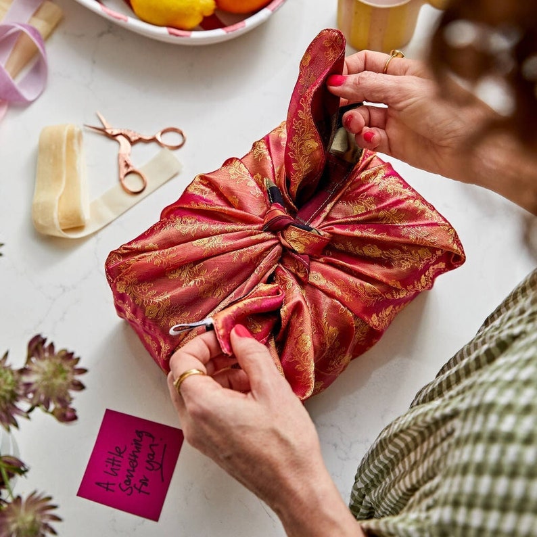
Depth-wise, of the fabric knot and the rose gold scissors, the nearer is the fabric knot.
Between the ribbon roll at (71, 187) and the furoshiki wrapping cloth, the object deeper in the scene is the ribbon roll.
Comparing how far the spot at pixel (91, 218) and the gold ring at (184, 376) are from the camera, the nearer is the gold ring at (184, 376).
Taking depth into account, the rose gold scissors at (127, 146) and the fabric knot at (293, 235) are 0.216 meters apart.
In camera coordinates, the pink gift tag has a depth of 0.769 meters.
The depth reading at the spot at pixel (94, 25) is 0.893 meters.
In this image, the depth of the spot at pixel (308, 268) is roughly 0.718 meters.
